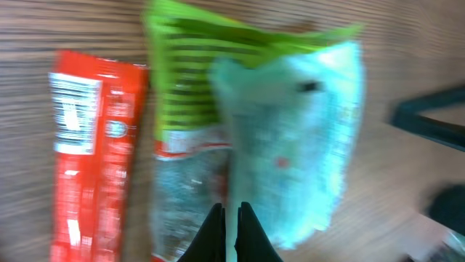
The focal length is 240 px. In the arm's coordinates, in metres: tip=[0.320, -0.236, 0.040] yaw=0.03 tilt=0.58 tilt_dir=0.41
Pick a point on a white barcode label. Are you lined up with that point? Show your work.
White barcode label: pixel (75, 90)
Going straight down, the gripper lands at: (197, 182)
Offset right in the image ≈ -0.048 m
Offset up in the image ≈ 0.048 m
Image right, in the arm's axes = (cos(yaw), sin(yaw)) = (cos(0.03), sin(0.03)) = (1.000, 0.030)
Image up, in the arm's axes = (-sin(yaw), cos(yaw)) = (-0.030, 1.000)
Move = offset right * image right + offset up * image up = -0.048 * (1.000, 0.030) + 0.048 * (-0.030, 1.000) = (-0.049, 0.047) m
Target = tip + move = (0.320, -0.236) + (-0.049, 0.047) = (0.271, -0.189) m
Distance to move = sqrt((-0.049)^2 + 0.047^2) = 0.068 m
Lined up (within 0.02 m)? 0.068 >= 0.02, so no
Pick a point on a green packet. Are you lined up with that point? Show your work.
Green packet: pixel (194, 36)
Going straight down, the gripper lands at: (197, 182)
Offset right in the image ≈ -0.002 m
Offset up in the image ≈ 0.071 m
Image right, in the arm's axes = (cos(yaw), sin(yaw)) = (cos(0.03), sin(0.03)) = (1.000, 0.030)
Image up, in the arm's axes = (-sin(yaw), cos(yaw)) = (-0.030, 1.000)
Move = offset right * image right + offset up * image up = -0.002 * (1.000, 0.030) + 0.071 * (-0.030, 1.000) = (-0.004, 0.071) m
Target = tip + move = (0.320, -0.236) + (-0.004, 0.071) = (0.316, -0.165) m
Distance to move = sqrt((-0.004)^2 + 0.071^2) = 0.071 m
Lined up (within 0.02 m)? 0.071 >= 0.02, so no
